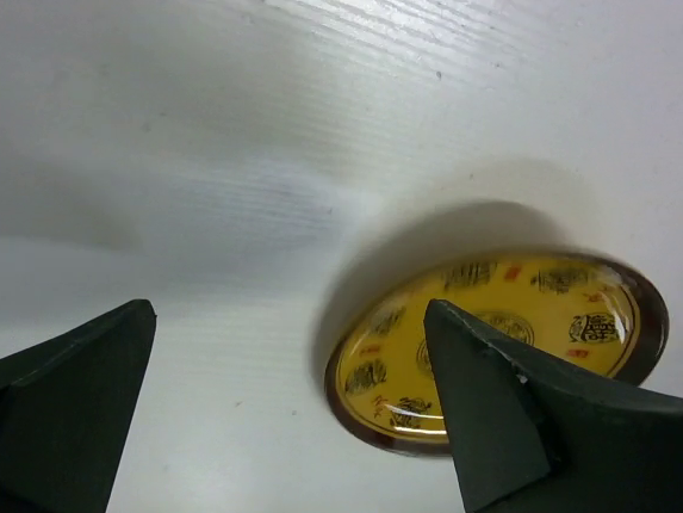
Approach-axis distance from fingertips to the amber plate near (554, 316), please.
around 1.1in
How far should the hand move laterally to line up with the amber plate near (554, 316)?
right: 4.8in
